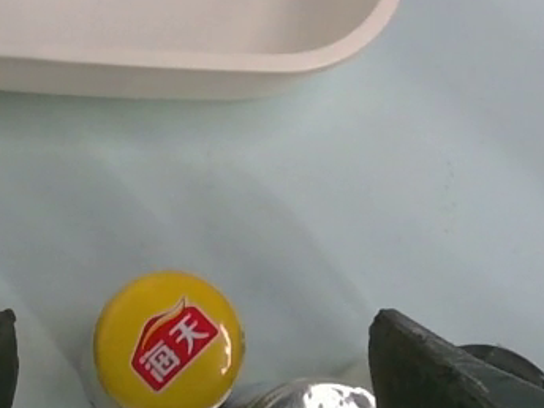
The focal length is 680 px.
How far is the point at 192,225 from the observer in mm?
345

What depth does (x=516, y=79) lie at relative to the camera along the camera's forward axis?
0.403 meters

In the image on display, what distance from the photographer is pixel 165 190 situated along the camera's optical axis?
34.7 cm

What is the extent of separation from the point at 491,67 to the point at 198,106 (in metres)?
0.168

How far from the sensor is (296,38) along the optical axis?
37.7 centimetres

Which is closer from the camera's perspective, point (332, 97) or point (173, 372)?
point (173, 372)

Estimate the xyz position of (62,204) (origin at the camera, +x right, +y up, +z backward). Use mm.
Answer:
(-106, 0, -335)

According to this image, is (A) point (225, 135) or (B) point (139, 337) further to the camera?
(A) point (225, 135)

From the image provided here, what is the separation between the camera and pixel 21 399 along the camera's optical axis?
0.305m

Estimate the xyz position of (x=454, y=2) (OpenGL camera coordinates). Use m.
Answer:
(0.103, 0.115, -0.410)

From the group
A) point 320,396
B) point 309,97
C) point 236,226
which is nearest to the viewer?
point 320,396

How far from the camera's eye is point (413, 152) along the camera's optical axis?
37.9 cm

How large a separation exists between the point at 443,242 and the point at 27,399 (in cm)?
22.5

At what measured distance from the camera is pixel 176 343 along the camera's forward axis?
142 mm

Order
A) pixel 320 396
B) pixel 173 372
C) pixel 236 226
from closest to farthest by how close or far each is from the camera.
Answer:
pixel 173 372 → pixel 320 396 → pixel 236 226

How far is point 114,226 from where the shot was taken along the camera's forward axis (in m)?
0.337

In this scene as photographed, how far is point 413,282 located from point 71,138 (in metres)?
0.191

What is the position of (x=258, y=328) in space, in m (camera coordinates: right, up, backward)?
(-0.007, -0.062, -0.336)

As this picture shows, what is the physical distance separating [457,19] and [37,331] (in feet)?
0.947

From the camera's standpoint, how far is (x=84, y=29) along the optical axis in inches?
14.26

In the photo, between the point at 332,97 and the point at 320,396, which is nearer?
the point at 320,396

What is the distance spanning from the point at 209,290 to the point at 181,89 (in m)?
0.188

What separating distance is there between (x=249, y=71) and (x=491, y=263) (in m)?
0.173
